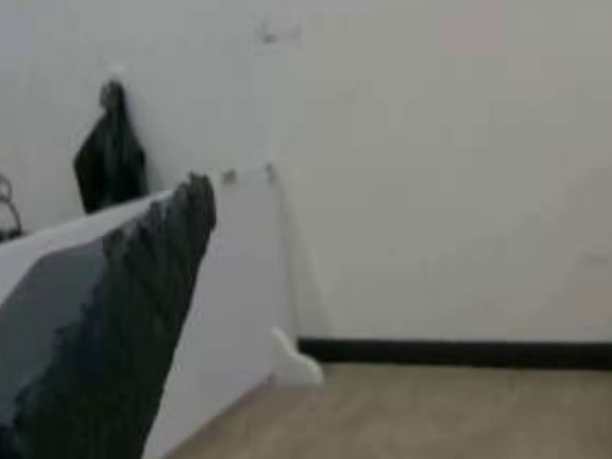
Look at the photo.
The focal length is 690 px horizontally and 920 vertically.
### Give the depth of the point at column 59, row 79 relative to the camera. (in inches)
86.3

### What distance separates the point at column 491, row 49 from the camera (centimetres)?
146.6

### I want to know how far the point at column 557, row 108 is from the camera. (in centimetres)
140.3

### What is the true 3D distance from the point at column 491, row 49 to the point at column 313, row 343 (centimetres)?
74.1

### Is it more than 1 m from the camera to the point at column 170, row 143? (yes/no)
Yes

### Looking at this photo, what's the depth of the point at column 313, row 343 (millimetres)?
1825

